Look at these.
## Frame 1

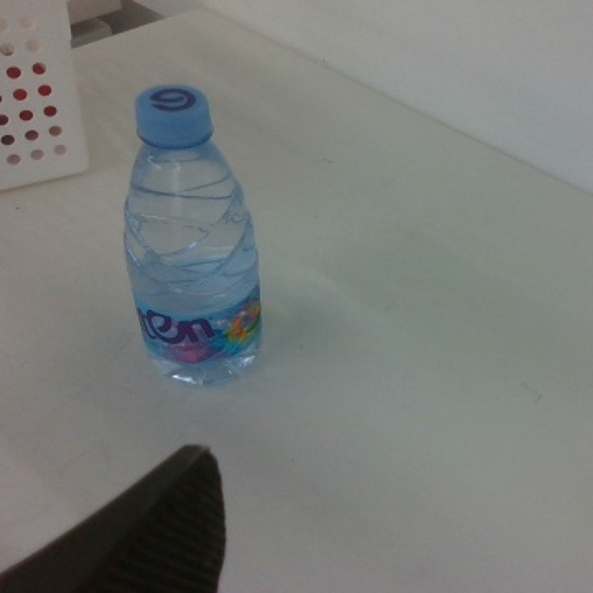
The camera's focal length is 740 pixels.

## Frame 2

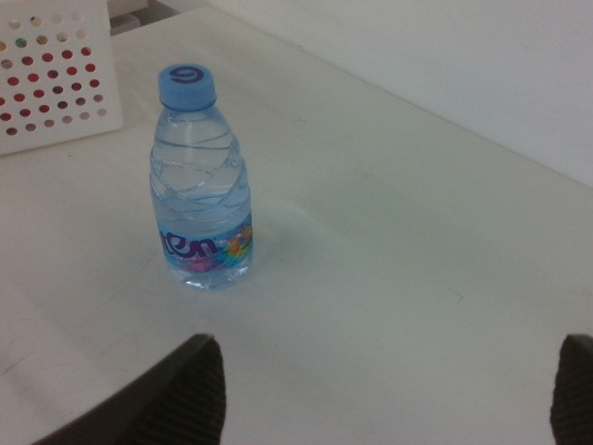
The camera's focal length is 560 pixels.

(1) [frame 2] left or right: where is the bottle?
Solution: left
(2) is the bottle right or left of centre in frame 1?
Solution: left
